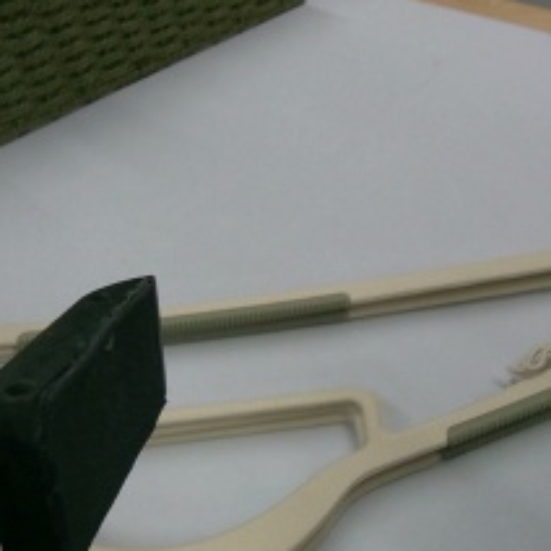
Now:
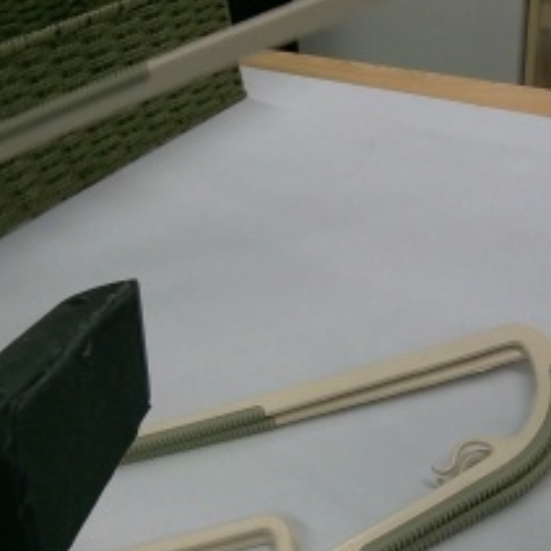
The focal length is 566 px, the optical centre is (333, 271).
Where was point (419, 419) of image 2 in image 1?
[495, 322]
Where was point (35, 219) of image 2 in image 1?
[90, 105]
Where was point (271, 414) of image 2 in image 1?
[347, 306]
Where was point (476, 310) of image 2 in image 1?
out of view
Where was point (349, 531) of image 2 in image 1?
[428, 416]
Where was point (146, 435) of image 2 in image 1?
[222, 314]
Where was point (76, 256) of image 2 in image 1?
[136, 143]
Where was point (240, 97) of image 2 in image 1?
[298, 2]
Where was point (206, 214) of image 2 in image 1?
[269, 114]
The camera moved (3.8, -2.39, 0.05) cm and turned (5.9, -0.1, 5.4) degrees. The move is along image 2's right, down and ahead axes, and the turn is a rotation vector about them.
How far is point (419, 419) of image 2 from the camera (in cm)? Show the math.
Match in image 1: (495, 322)
Lens distortion: small
Without the rotation = (495, 322) rotated by (-5.9, 0.1, -5.4) degrees = (505, 366)
Parallax in x = 505 − 419 = 86 px
Pixels from centre = 505 − 333 = 172 px
Depth = (focal length × move right − pixels from centre × move ahead) / parallax = (566 × 3.8 − 172 × 0.05) / 86 = (2150.8 − 8.6) / 86 = 2142.2 / 86 = 24.9 cm
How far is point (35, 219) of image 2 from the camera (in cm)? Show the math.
Match in image 1: (90, 105)
Lens distortion: small
Without the rotation = (90, 105) rotated by (-5.9, 0.1, -5.4) degrees = (85, 189)
Parallax in x = 85 − 35 = 50 px
Pixels from centre = 85 − 333 = -248 px
Depth = (focal length × move right − pixels from centre × move ahead) / parallax = (566 × 3.8 − (-248) × 0.05) / 50 = (2150.8 − (-12.4)) / 50 = 2163.2 / 50 = 43.3 cm
